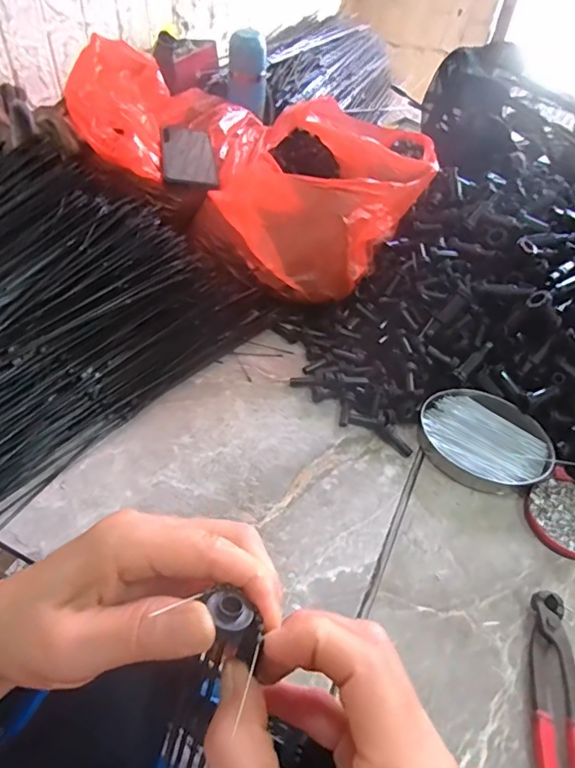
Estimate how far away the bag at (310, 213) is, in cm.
69.5
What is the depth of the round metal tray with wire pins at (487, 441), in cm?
53.6
